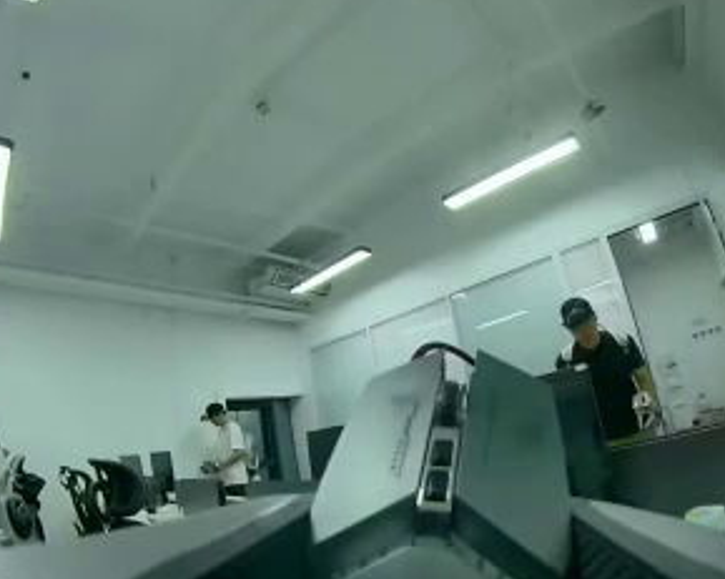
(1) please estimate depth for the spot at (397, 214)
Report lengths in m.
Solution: ~4.44m
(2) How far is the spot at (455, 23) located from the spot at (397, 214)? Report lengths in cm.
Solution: ~234cm
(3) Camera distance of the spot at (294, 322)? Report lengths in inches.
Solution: ~221in
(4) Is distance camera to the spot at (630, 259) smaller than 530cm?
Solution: yes
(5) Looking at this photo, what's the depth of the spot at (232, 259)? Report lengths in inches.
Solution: ~196in
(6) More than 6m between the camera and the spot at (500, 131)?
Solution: no
